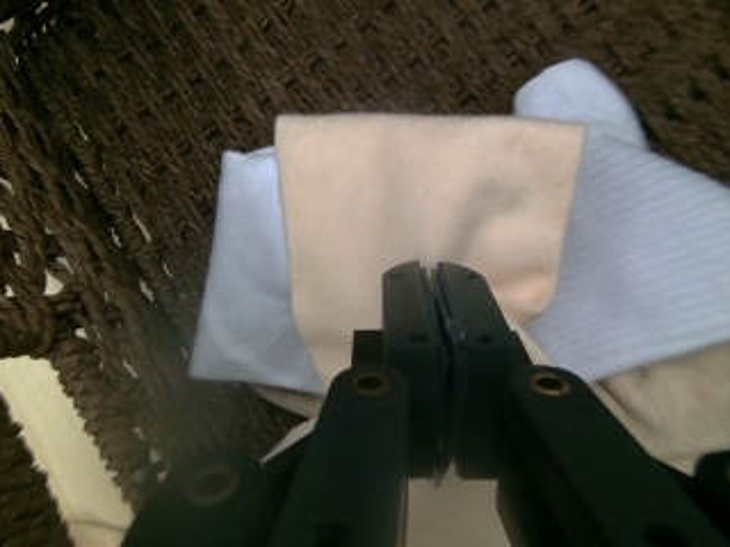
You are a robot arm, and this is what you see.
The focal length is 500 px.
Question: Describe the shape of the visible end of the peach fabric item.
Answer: It is roughly rectangular, with a straight top edge and slightly tapering sides.

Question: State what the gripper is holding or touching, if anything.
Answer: The gripper's jaws look closed with nothing clearly held between them, and it's hard to tell whether they touch the fabric below.

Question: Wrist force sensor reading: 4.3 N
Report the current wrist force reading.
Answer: 4.3 N

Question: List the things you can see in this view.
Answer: I can see light blue and peach fabric items that look like socks, a dark brown woven basket, and a black gripper.

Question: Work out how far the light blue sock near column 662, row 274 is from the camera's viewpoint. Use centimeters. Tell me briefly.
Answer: About 13.4 cm.

